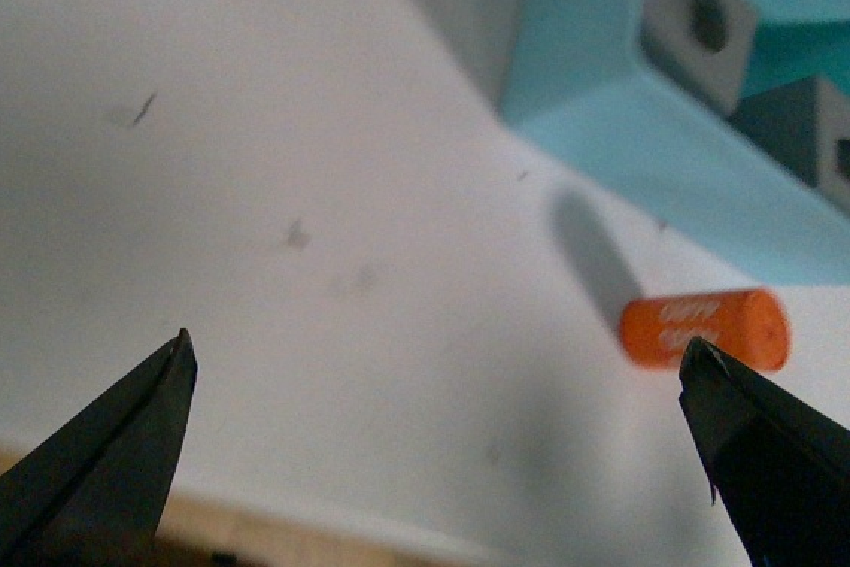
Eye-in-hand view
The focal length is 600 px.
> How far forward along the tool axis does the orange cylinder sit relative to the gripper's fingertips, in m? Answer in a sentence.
Looking down the gripper's axis, the fingertips are behind the orange cylinder by 0.160 m.
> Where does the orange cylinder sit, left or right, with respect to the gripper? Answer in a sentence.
The side of the gripper that the orange cylinder is on is the right.
